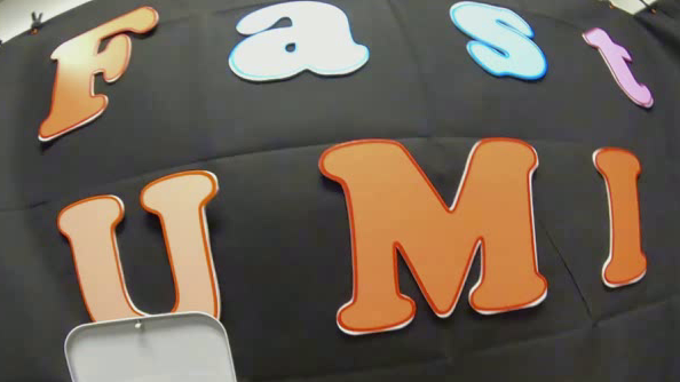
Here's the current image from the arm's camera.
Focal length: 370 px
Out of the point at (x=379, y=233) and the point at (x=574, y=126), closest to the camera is the point at (x=379, y=233).
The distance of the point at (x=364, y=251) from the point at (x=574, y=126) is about 54 cm.
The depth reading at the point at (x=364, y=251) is 55 cm.
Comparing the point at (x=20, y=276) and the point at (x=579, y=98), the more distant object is the point at (x=579, y=98).
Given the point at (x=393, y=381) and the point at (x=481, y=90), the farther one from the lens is the point at (x=481, y=90).
